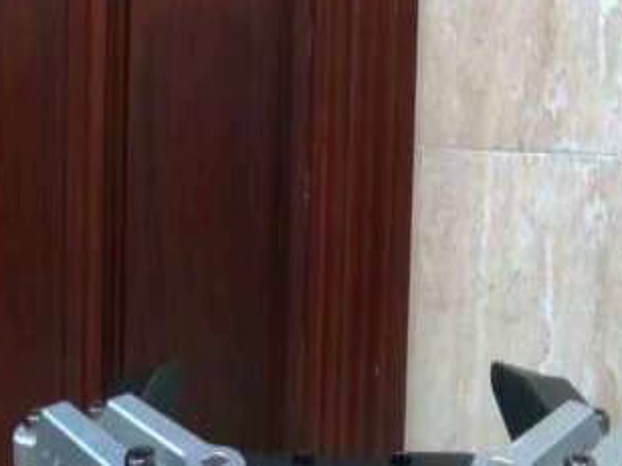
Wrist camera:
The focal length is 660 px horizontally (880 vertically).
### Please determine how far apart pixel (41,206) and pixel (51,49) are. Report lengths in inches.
3.5 inches

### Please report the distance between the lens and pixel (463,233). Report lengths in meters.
0.436 meters

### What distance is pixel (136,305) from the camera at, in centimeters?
51.3 centimeters

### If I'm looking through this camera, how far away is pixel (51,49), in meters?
0.487 meters

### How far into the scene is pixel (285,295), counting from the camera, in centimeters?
45.8 centimeters

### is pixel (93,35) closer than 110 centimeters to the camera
yes

